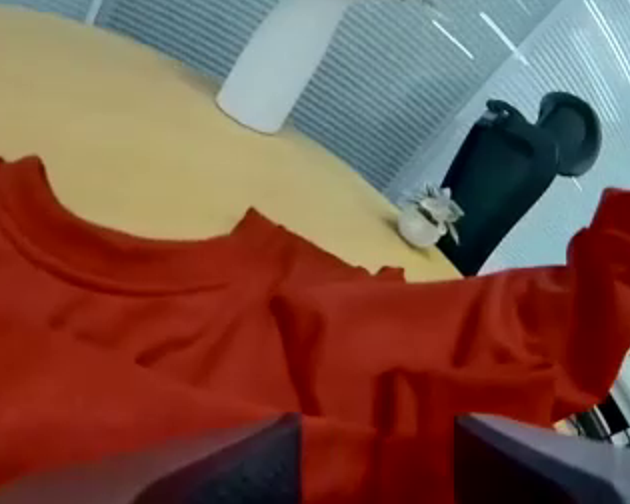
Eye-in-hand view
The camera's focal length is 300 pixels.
Q1. Which one is farther, camera-wise: the point at x=505, y=185 or the point at x=303, y=375?
A1. The point at x=505, y=185

Q2. Need the closer of the point at x=541, y=161 and the point at x=201, y=209 to the camera.
A2. The point at x=201, y=209

Q3. The point at x=505, y=185 to the point at x=303, y=375, how far?
A3. 20.8 inches

Q4. Camera-wise, the point at x=381, y=261 or the point at x=249, y=229, which is closer?
A4. The point at x=249, y=229

Q5. need distance the point at x=201, y=209 to the point at x=381, y=261
A5. 7.2 inches

Q6. For this image, is the point at x=217, y=345 less than 3 inches away from the camera? Answer yes or no.
A6. No

